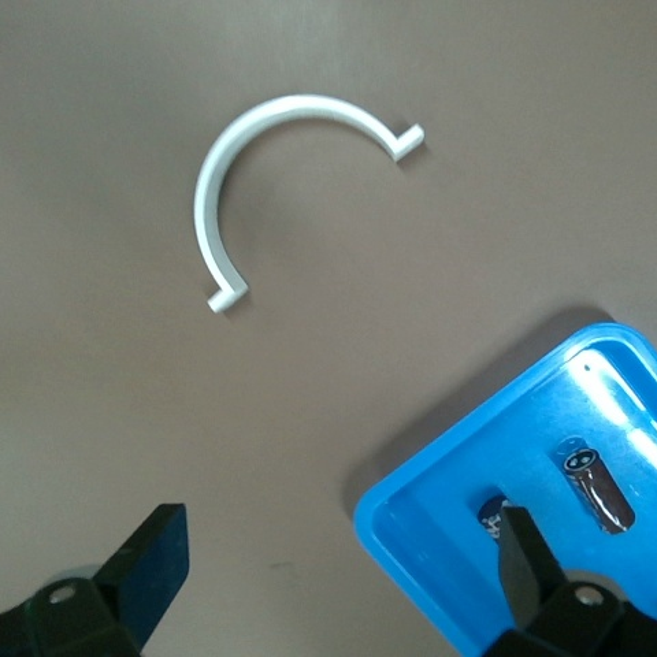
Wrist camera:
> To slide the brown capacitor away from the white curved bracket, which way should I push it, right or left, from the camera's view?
Right.
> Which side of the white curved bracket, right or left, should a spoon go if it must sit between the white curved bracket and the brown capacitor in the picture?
Right.
